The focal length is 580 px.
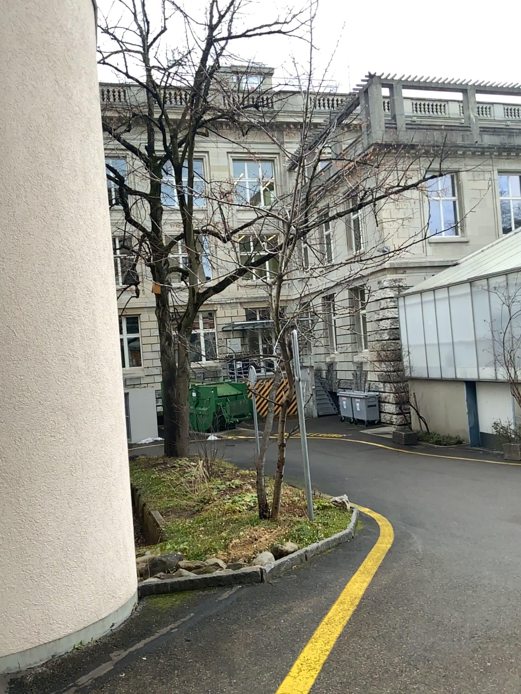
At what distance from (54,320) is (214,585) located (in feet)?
7.95

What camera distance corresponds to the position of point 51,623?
10.8 feet

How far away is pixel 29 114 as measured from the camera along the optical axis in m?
3.43

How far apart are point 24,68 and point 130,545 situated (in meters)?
3.11

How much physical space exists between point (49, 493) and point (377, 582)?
96.0 inches

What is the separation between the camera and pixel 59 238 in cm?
356

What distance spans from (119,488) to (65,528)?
21.6 inches

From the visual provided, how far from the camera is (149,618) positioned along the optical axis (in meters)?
3.82

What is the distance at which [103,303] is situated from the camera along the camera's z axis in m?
4.01

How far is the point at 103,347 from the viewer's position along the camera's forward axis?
157 inches

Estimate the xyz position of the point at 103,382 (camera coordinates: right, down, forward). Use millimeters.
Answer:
(-1064, 292, 3934)

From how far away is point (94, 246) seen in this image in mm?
3889

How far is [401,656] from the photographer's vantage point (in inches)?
124

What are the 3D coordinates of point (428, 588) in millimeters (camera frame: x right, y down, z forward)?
(1196, 1759, 4078)

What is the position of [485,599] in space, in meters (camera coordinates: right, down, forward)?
(1.51, 1.74, 3.86)

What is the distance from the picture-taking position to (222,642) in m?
3.42

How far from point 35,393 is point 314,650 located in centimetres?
215
